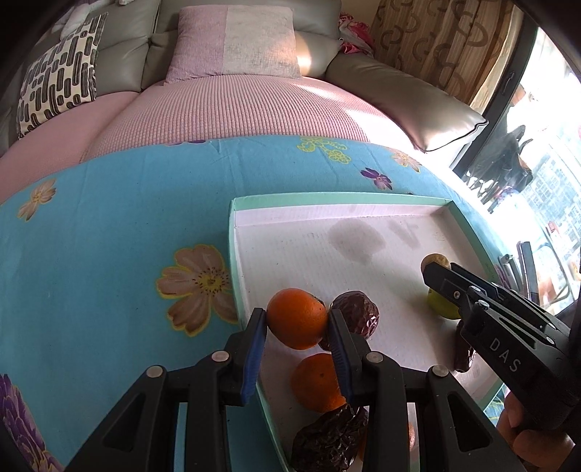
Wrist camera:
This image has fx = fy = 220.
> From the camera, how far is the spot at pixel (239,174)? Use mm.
Its depth is about 220 mm.
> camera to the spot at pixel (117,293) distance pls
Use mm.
129 mm.
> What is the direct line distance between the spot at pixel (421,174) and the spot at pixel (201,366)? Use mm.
Estimated: 412 mm.
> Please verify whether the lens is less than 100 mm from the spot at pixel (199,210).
No
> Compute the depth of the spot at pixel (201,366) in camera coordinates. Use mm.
That's 68 mm.
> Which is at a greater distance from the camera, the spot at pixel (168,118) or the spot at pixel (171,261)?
The spot at pixel (168,118), it's more distant.
